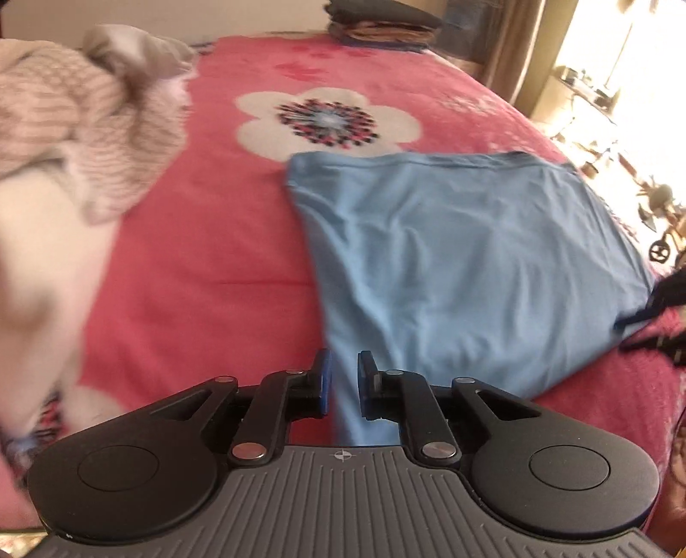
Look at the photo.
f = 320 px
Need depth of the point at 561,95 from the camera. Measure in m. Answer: 1.464 meters
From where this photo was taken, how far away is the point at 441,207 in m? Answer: 0.308 meters
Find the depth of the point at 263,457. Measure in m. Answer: 0.059 meters
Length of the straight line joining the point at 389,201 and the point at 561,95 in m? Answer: 2.129 meters
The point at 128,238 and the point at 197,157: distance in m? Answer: 0.123 meters
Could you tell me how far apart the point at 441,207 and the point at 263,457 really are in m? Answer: 0.296 meters
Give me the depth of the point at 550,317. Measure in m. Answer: 0.247 meters
